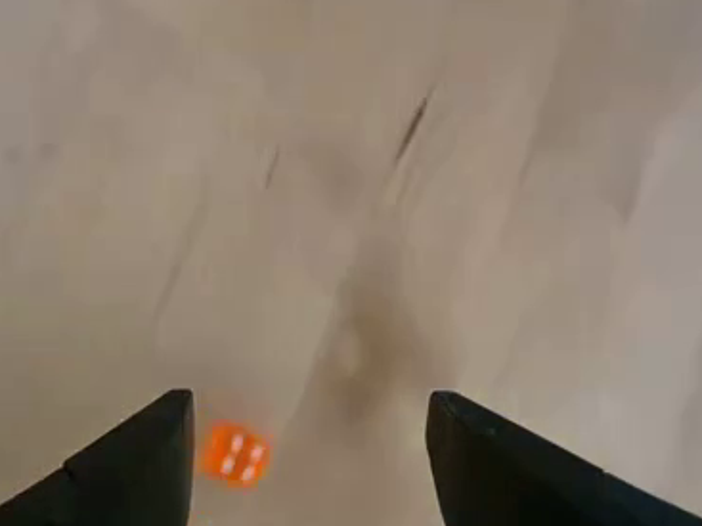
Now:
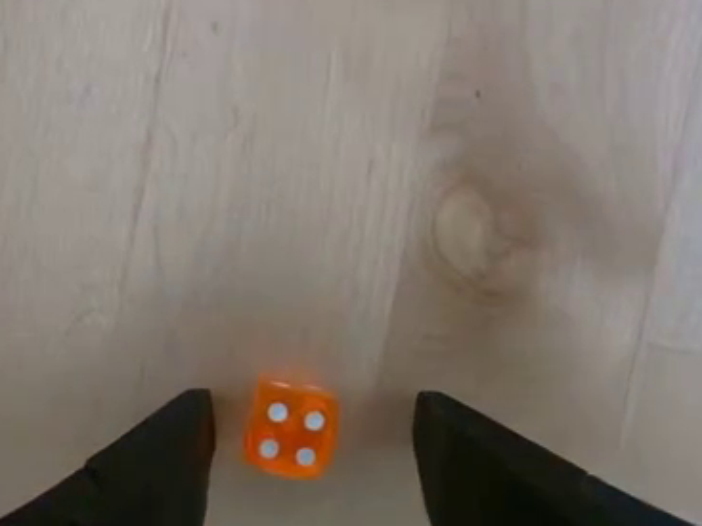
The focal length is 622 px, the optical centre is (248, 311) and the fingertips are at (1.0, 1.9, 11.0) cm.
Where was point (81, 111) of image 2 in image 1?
[141, 242]
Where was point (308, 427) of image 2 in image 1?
[252, 454]
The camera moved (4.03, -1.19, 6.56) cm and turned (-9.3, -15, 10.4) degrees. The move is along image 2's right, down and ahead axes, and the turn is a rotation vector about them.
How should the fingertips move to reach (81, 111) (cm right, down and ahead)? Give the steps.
Same point in image 1: (141, 242)
Lens distortion: small
Without the rotation = (141, 242) rotated by (9.3, 15, -10.4) degrees = (284, 145)
Shift in x = 284 − 81 = 203 px
Pixels from centre = 284 − 248 = 36 px
Depth = (focal length × move right − pixels from centre × move ahead) / shift = (622 × 4.03 − 36 × 6.56) / 203 = (2506.66 − 236.16) / 203 = 2270.5 / 203 = 11.2 cm
Right of the camera = (x − centre x) × depth / focal length = (81 − 248) × 11.2 / 622 = -3.0 cm
Down from the camera = (y − centre y) × depth / focal length = (111 − 311) × 11.2 / 622 = -3.6 cm
Offset = (right, down, depth) − fingertips = (-3.0, -3.6, 11.2) − (1.0, 1.9, 11.0) = (-4.0, -5.5, 0.2) cm
Between the fingers? no
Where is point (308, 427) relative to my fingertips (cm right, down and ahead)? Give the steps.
Same point in image 1: (252, 454)
Lens distortion: small
Without the rotation = (252, 454) rotated by (9.3, 15, -10.4) degrees = (434, 336)
Shift in x = 434 − 308 = 126 px
Pixels from centre = 434 − 248 = 186 px
Depth = (focal length × move right − pixels from centre × move ahead) / shift = (622 × 4.03 − 186 × 6.56) / 126 = (2506.66 − 1220.16) / 126 = 1286.5 / 126 = 10.2 cm
Right of the camera = (x − centre x) × depth / focal length = (308 − 248) × 10.2 / 622 = 1.0 cm
Down from the camera = (y − centre y) × depth / focal length = (427 − 311) × 10.2 / 622 = 1.9 cm
Offset = (right, down, depth) − fingertips = (1.0, 1.9, 10.2) − (1.0, 1.9, 11.0) = (0.0, 0.0, -0.8) cm
Between the fingers? yes
